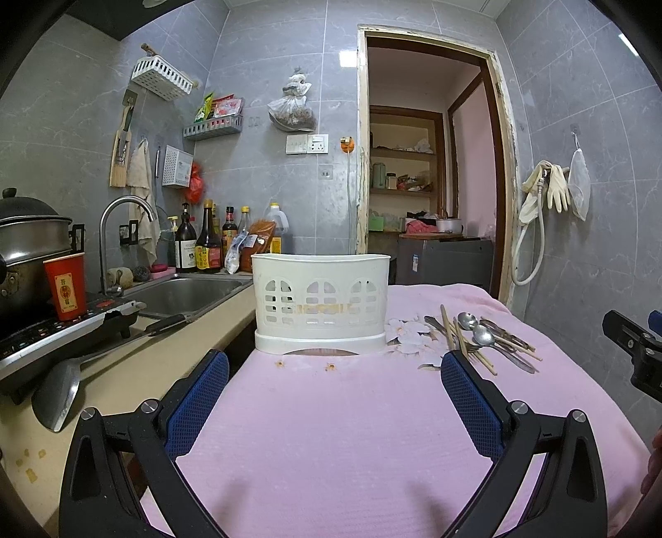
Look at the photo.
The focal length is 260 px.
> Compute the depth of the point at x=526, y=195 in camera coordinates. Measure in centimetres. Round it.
Its depth is about 87 cm.
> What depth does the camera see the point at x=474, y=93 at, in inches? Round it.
Roughly 50 in from the viewpoint.
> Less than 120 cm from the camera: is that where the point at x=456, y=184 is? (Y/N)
N
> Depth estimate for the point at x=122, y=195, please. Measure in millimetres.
The camera is 571 mm from the point at x=122, y=195.
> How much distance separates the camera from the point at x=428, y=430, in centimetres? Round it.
Close to 18 cm.
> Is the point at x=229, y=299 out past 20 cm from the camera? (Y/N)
Y
